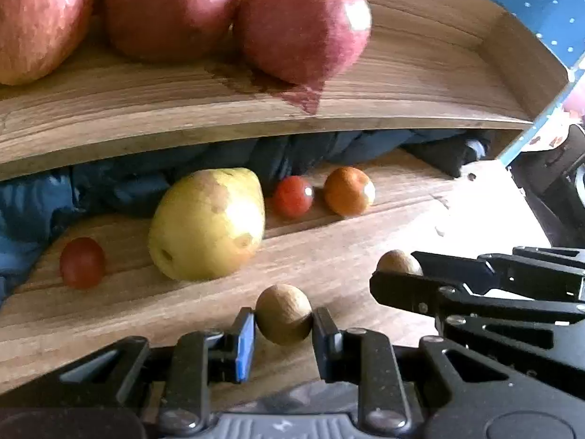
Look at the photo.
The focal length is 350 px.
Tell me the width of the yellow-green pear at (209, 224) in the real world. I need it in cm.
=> My estimate is 5.4 cm.
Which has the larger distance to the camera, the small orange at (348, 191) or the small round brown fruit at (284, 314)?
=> That would be the small orange.
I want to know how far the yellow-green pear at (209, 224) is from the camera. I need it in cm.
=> It's roughly 14.5 cm from the lens.
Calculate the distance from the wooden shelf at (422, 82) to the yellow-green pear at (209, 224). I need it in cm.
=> Straight line: 18.8 cm.
